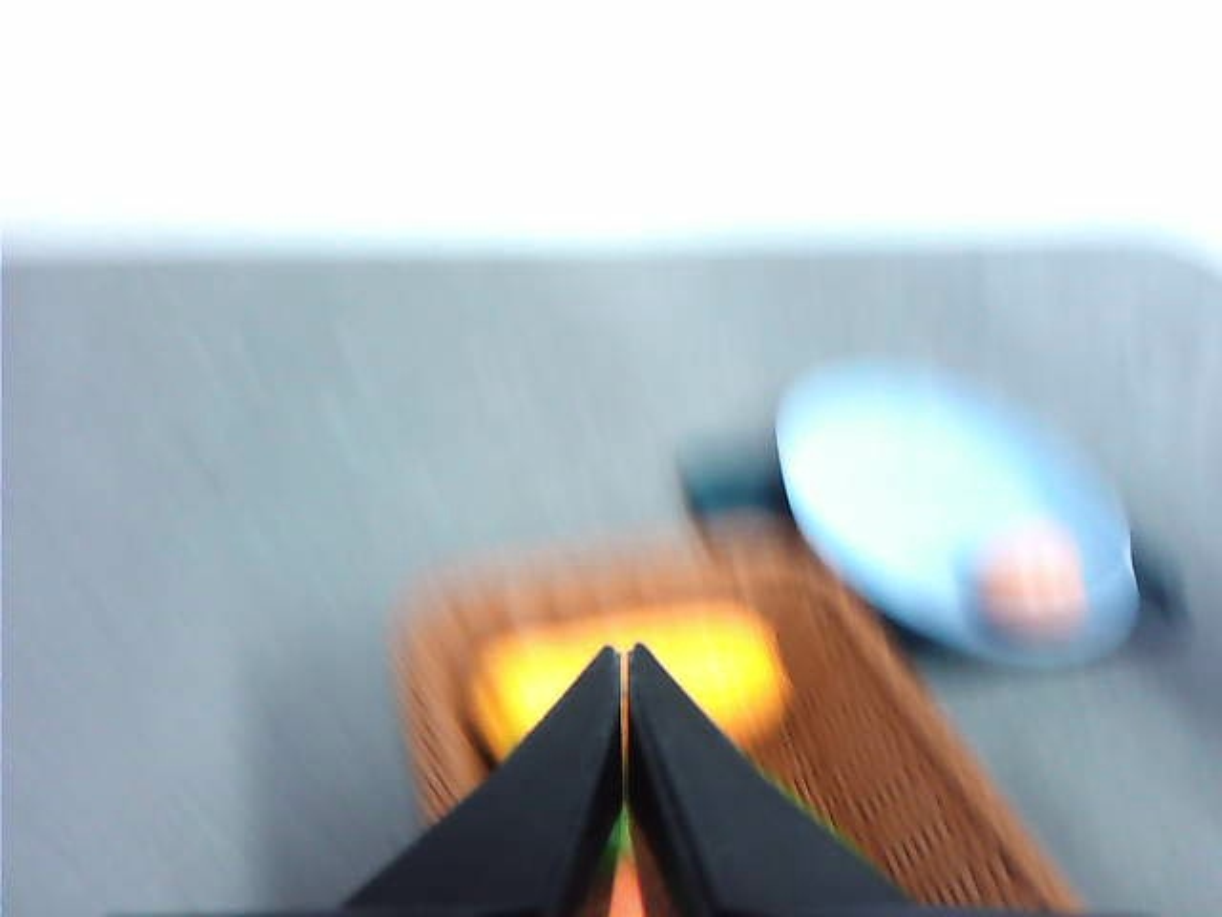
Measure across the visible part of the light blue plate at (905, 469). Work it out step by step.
True span ~ 22.8 cm
Opposite edges: (777, 424), (1134, 610)
Apparent span = sqrt((1134 - 777)**2 + (610 - 424)**2) = 403 px
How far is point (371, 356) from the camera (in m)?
0.587
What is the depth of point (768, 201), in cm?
85.5
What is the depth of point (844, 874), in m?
0.072
